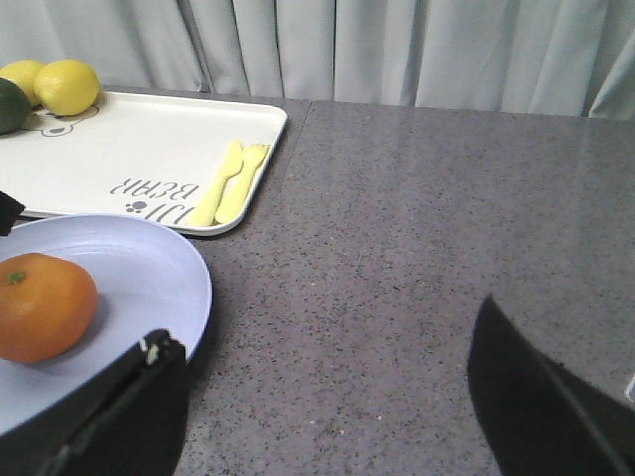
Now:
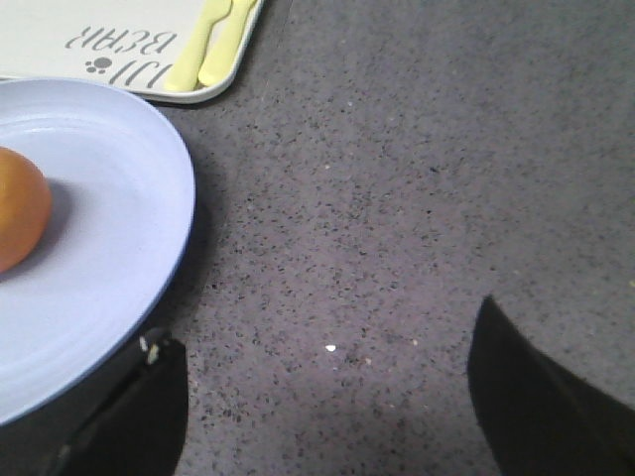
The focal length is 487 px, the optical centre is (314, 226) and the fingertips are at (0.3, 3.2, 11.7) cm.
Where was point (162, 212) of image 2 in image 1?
[182, 315]
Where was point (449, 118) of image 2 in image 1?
[408, 251]
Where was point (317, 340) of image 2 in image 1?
[301, 416]
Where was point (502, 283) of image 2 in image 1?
[448, 373]
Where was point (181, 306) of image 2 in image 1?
[192, 388]
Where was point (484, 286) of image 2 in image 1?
[434, 375]
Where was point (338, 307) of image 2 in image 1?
[319, 391]
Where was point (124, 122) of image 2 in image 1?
[156, 247]
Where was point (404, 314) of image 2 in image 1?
[371, 396]
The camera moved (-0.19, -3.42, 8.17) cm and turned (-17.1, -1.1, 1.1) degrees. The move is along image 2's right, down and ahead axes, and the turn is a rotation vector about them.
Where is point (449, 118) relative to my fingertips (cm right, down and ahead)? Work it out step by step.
Match in image 1: (408, 251)
Lens distortion: small
Without the rotation = (408, 251) rotated by (17.1, 1.1, -1.1) degrees = (420, 101)
Parallax in x = 420 - 449 = -29 px
Pixels from centre = 420 - 314 = 106 px
Depth = (focal length * move right - pixels from centre * move ahead) / parallax = (487 * (-0.19) - 106 * 8.17) / (-29) = (-92.53 - 866.02) / (-29) = -958.55 / (-29) = 33.1 cm
Right of the camera = (x - centre x) * depth / focal length = (449 - 314) * 33.1 / 487 = 9.2 cm
Down from the camera = (y - centre y) * depth / focal length = (118 - 226) * 33.1 / 487 = -7.3 cm
Offset = (right, down, depth) - fingertips = (9.2, -7.3, 33.1) - (0.3, 3.2, 11.7) = (8.9, -10.5, 21.4) cm
Between the fingers? no
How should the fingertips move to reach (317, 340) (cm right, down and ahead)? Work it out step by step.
Match in image 1: (301, 416)
Lens distortion: small
Without the rotation = (301, 416) rotated by (17.1, 1.1, -1.1) degrees = (313, 262)
Parallax in y = 262 - 340 = -78 px
Pixels from centre = 262 - 226 = 36 px
Depth = (focal length * move down - pixels from centre * move ahead) / parallax = (487 * (-3.42) - 36 * 8.17) / (-78) = (-1665.54 - 294.12) / (-78) = -1959.66 / (-78) = 25.1 cm
Right of the camera = (x - centre x) * depth / focal length = (317 - 314) * 25.1 / 487 = 0.2 cm
Down from the camera = (y - centre y) * depth / focal length = (340 - 226) * 25.1 / 487 = 5.9 cm
Offset = (right, down, depth) - fingertips = (0.2, 5.9, 25.1) - (0.3, 3.2, 11.7) = (-0.1, 2.7, 13.4) cm
Between the fingers? no
